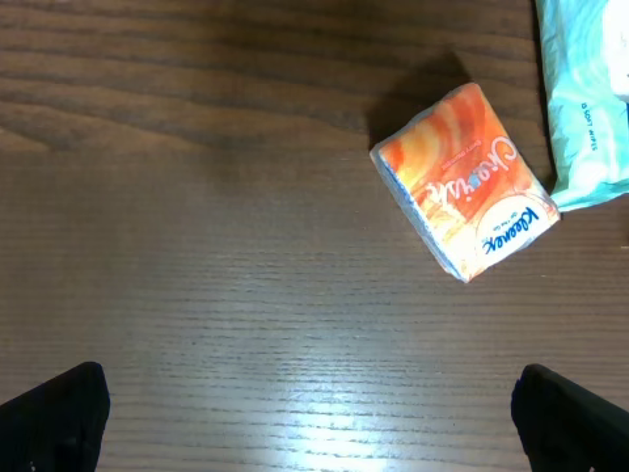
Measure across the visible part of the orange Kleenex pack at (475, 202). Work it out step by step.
Physical span ≈ 7.3 cm
Opposite edges: (419, 114), (509, 254)
Span in the image = √((509 − 419)² + (254 − 114)²) = 166 px
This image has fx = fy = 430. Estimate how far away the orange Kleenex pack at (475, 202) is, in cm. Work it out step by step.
Distance = focal length × physical span ÷ span in the image = 430 × 7.3 ÷ 166 = 18.9 cm
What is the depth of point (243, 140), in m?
0.206
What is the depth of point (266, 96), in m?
0.203
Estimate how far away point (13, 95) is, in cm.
20.0
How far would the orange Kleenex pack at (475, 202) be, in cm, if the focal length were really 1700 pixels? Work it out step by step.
Distance = focal length × physical span ÷ span in the image = 1700 × 7.3 ÷ 166 = 74.8 cm
